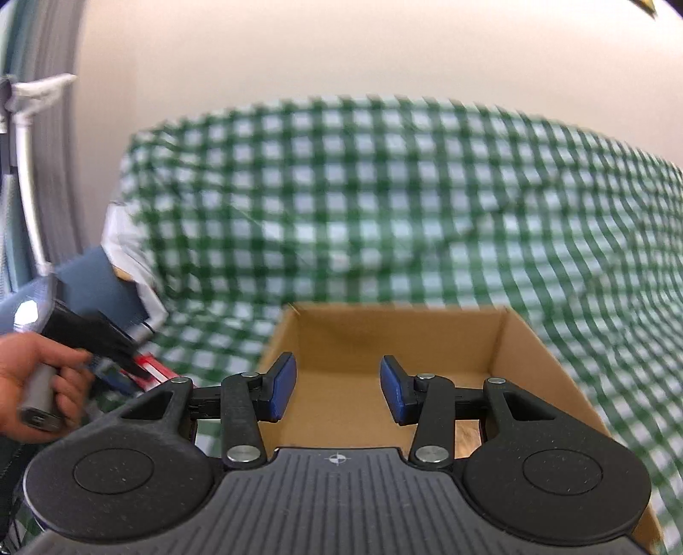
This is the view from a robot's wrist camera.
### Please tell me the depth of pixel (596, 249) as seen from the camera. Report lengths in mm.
533 millimetres

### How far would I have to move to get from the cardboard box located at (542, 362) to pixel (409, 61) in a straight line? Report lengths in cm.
71.1 centimetres

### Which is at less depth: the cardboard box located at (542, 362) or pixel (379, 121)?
The cardboard box located at (542, 362)

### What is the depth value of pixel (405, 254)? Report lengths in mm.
591 millimetres

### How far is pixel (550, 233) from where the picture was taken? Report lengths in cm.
57.7 centimetres

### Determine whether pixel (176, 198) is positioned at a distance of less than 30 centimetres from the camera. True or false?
False

